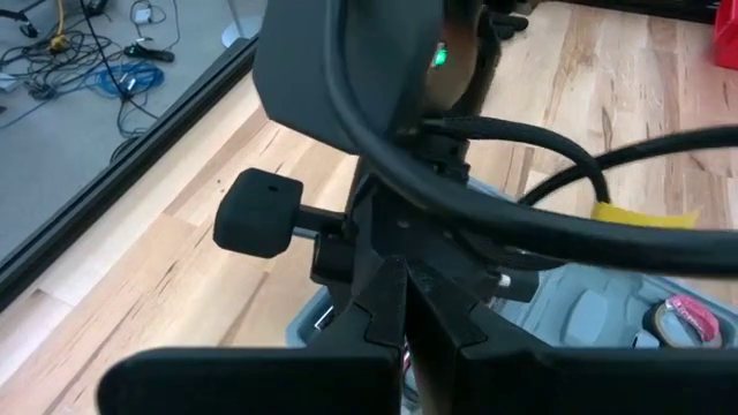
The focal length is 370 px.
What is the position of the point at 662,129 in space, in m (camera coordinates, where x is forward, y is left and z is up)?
(0.390, -0.306, 0.086)

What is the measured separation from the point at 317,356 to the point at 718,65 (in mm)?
623

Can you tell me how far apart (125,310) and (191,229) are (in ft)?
0.276

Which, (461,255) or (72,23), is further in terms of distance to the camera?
(72,23)

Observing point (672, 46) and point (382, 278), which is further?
point (672, 46)

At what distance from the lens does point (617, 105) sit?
0.414m

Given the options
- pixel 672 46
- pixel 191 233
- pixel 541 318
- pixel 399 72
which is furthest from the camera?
pixel 672 46

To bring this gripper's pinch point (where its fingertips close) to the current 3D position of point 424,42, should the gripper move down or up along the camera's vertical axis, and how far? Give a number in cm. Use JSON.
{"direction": "up", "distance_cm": 7.5}

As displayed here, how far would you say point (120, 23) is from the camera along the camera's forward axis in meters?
2.217

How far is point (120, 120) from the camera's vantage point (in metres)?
1.700

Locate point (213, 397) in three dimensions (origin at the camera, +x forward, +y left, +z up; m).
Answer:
(0.036, 0.015, -0.018)

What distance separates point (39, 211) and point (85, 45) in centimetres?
119.4

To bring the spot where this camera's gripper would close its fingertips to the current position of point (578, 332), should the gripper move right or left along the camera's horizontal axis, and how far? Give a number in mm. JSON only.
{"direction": "right", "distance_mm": 139}

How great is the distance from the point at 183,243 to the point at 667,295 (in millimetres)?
398

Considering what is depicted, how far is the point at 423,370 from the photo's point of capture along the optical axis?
8.4 cm

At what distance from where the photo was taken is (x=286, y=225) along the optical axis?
206mm

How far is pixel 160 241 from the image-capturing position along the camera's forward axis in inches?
13.32

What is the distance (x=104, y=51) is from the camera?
80.34 inches

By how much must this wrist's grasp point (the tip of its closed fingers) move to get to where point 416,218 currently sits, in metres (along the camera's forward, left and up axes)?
(0.069, -0.011, 0.016)

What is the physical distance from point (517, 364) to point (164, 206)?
1.268ft

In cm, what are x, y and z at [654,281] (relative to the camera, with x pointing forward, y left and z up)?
(28.5, -21.8, -5.4)

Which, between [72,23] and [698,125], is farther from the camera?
[72,23]

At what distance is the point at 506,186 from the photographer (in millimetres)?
355

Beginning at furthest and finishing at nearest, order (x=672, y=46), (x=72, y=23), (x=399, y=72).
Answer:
(x=72, y=23) → (x=672, y=46) → (x=399, y=72)

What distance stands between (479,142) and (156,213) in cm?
33.0

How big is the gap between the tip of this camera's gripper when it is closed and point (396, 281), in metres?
0.024

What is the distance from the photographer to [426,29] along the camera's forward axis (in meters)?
0.121
